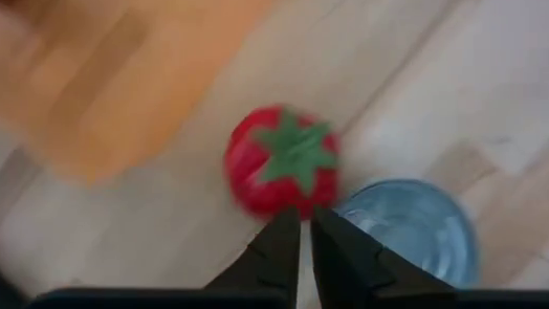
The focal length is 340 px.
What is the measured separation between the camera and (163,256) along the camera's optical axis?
0.232 meters

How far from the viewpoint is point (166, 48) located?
0.229 meters

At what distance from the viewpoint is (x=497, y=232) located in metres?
0.215

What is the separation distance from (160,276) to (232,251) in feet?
0.174

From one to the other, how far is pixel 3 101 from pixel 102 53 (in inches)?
3.14

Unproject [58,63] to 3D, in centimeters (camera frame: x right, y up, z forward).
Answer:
(-15.1, 6.3, 23.4)

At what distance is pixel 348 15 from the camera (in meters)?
0.220

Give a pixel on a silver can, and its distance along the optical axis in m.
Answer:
(418, 226), 0.188 m

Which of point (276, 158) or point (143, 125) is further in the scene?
point (143, 125)

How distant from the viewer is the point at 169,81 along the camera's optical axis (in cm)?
22.9

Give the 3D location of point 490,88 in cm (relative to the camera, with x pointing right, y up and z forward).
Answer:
(13.7, 4.2, 21.4)

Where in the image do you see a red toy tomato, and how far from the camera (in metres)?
[280, 161], 0.164 metres

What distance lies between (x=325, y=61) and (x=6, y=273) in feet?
0.883

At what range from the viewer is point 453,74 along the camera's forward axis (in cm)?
21.6

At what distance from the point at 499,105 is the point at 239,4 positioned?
179mm

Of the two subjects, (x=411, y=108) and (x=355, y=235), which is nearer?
(x=355, y=235)

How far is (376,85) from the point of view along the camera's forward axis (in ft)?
0.719

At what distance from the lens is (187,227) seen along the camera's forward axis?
230 millimetres

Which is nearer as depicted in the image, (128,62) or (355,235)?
(355,235)
